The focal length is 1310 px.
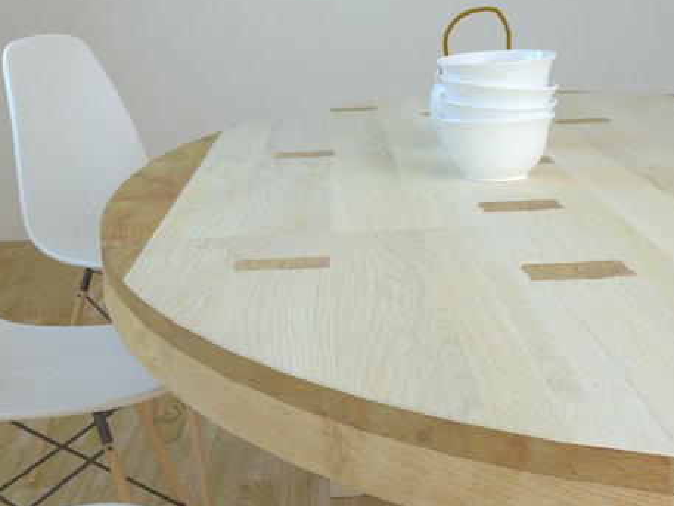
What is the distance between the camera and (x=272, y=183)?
1725mm

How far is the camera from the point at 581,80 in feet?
16.7

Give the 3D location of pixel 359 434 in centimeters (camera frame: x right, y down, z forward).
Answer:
(1, 12, 87)

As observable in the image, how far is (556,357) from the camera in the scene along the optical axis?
92 cm

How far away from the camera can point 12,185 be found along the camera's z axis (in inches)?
204

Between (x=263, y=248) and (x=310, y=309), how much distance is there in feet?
0.83

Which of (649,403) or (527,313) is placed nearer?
(649,403)

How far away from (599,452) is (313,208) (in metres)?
0.81

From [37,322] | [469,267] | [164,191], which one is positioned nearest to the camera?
[469,267]

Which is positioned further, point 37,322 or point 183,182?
point 37,322

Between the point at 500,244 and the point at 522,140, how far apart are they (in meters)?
0.36

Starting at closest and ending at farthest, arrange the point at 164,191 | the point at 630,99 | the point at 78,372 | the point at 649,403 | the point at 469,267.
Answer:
the point at 649,403
the point at 469,267
the point at 164,191
the point at 78,372
the point at 630,99

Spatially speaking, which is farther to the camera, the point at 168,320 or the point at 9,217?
the point at 9,217

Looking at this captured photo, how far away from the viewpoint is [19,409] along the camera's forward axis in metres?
1.68

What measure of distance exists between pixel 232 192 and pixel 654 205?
0.53 m

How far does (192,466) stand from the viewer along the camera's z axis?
2.75m

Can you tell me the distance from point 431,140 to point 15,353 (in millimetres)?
722

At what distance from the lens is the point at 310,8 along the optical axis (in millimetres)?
5030

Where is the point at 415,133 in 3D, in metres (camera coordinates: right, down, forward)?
(0.13, -0.20, 2.18)

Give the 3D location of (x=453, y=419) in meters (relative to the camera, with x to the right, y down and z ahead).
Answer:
(0.07, 0.10, 0.81)

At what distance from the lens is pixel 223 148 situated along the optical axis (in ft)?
6.91

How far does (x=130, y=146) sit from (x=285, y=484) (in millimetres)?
807

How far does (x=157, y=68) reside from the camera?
5076 millimetres
